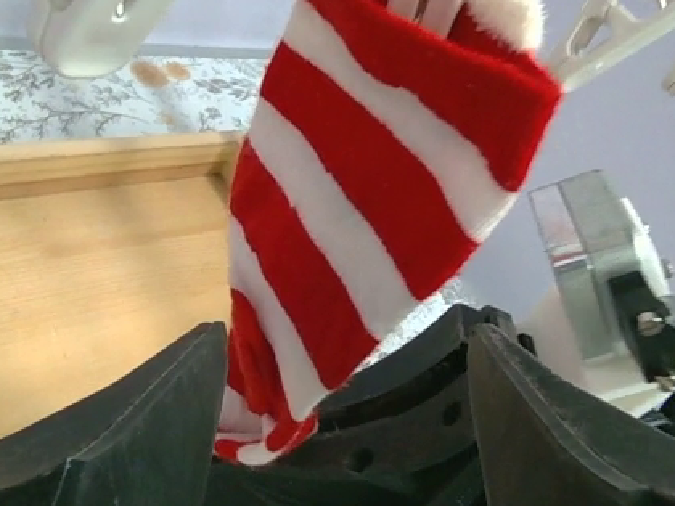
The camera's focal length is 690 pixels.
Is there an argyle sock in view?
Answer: nope
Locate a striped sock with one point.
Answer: (365, 177)
